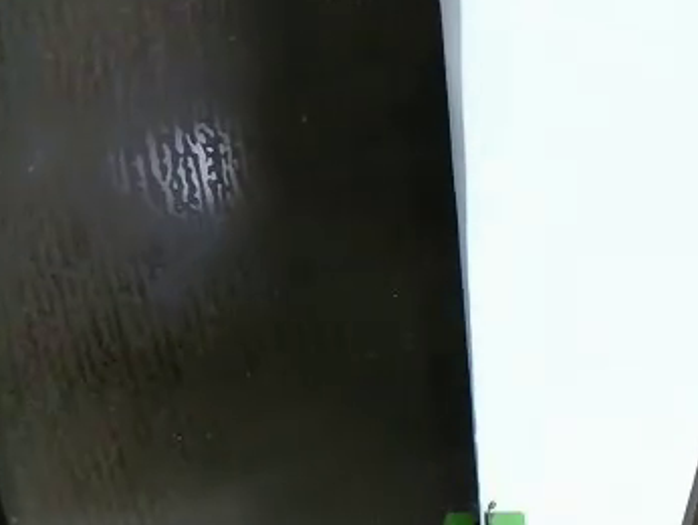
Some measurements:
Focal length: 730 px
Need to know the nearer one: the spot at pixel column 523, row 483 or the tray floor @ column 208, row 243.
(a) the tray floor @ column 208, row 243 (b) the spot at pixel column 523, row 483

(a) the tray floor @ column 208, row 243

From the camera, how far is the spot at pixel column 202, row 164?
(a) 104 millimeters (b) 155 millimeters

(b) 155 millimeters

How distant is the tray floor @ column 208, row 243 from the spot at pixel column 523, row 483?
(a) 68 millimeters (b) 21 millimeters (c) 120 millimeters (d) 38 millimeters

(c) 120 millimeters

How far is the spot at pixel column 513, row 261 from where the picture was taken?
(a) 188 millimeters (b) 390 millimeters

(a) 188 millimeters

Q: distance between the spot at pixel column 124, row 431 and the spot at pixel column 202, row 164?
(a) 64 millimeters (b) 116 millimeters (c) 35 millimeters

(a) 64 millimeters

